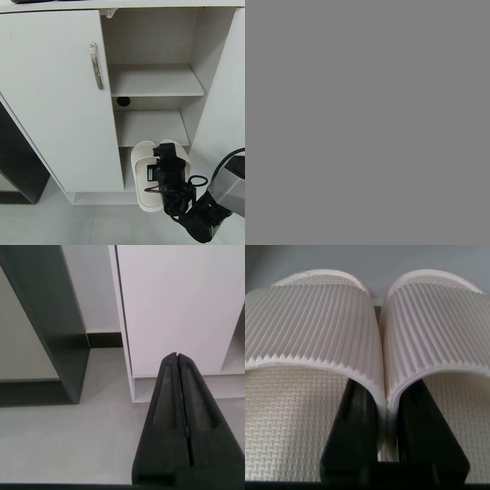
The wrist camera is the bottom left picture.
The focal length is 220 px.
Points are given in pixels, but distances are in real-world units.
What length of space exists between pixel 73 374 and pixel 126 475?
285mm

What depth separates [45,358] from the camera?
1.655 feet

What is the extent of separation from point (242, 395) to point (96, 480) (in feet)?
1.448

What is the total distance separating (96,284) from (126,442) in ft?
1.393

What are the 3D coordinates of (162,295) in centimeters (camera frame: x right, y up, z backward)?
(6.8, 12.2, -36.9)

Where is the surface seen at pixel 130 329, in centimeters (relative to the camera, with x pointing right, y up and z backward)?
(1.6, 7.3, -42.9)

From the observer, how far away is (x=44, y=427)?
0.616 metres

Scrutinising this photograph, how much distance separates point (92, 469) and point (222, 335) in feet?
1.375

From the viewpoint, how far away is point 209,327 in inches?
16.32

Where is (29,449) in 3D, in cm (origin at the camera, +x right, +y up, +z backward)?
(-22.4, -20.2, -58.5)

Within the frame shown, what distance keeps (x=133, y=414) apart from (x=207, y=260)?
42.0cm

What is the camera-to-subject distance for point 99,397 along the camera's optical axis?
0.653m

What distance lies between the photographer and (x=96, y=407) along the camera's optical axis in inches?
24.98

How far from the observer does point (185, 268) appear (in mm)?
331

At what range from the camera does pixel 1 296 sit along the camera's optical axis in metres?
0.390

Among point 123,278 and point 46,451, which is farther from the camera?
point 46,451

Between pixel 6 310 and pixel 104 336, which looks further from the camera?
pixel 104 336

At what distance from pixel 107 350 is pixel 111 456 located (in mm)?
347

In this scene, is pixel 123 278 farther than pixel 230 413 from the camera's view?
No

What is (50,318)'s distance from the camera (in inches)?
19.29

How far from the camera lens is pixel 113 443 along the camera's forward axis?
0.568 meters
